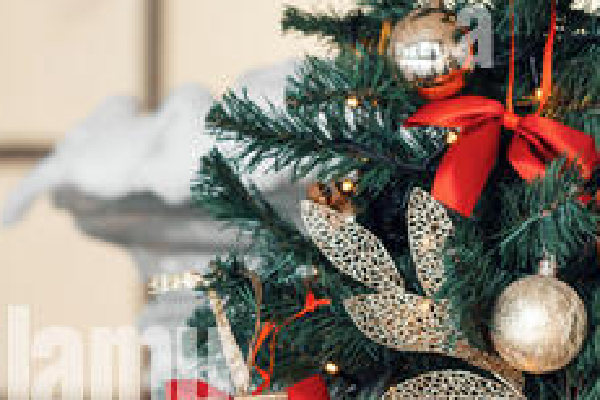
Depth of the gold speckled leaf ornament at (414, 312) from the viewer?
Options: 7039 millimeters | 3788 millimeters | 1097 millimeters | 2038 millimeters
1097 millimeters
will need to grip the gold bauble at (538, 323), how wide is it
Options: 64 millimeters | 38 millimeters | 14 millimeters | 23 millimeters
64 millimeters
